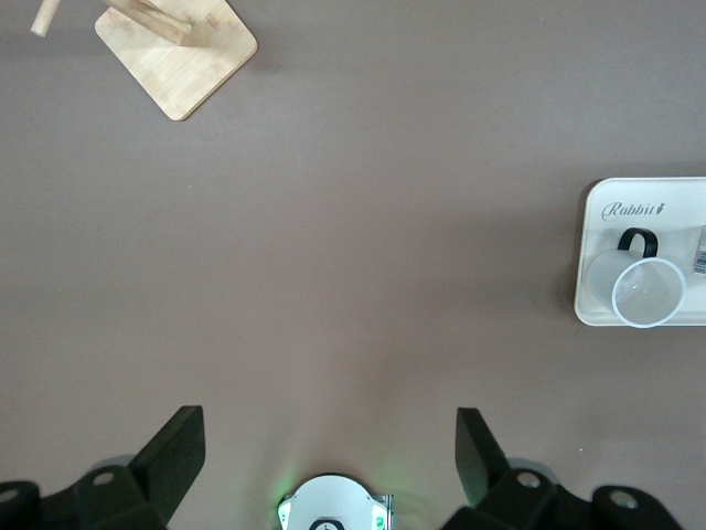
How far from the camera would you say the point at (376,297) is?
The point at (376,297) appears at a camera distance of 65.7 cm.

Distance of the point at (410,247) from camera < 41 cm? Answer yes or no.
No.

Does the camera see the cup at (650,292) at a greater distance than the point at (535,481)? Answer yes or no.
Yes.

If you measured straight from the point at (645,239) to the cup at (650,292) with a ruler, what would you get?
The point at (645,239) and the cup at (650,292) are 8.6 cm apart.

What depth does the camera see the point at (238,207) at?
The camera depth at the point at (238,207) is 63.0 cm.

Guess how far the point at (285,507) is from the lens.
The estimated depth of the point at (285,507) from the camera is 73.3 cm.

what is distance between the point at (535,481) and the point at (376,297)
A string stretched from the point at (535,481) to the point at (376,297) would measure 55.4 cm.

